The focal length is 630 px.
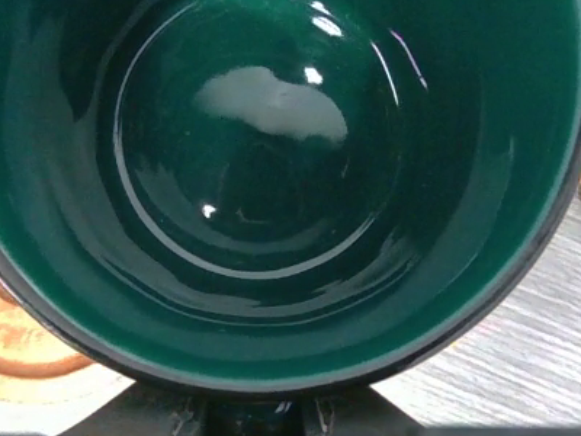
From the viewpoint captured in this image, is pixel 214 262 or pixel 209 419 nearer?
pixel 209 419

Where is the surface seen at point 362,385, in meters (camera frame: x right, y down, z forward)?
(0.010, 0.024, 0.088)

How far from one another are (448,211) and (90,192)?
2.67 inches

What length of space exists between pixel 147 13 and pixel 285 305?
65mm

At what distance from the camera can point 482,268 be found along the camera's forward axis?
9.2 cm

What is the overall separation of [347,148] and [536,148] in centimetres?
4.8

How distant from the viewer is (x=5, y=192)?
9.2 cm

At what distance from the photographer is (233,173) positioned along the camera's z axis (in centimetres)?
13.8

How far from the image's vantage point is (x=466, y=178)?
11.2 cm

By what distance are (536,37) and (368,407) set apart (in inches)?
2.39

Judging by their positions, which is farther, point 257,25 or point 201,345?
point 257,25

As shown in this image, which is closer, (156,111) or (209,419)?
(209,419)

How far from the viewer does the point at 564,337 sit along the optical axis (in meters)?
0.237

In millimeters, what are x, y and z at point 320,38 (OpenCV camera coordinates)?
(6, -38, 136)

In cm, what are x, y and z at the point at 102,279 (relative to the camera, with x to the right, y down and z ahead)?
(-3.2, 1.1, 10.7)

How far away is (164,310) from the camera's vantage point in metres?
0.112

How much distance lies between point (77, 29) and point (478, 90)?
0.073 metres

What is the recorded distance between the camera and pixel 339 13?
13.4cm

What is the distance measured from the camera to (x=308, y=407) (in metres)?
0.091

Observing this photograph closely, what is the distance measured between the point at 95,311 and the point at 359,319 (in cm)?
4.3

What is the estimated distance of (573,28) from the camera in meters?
0.091
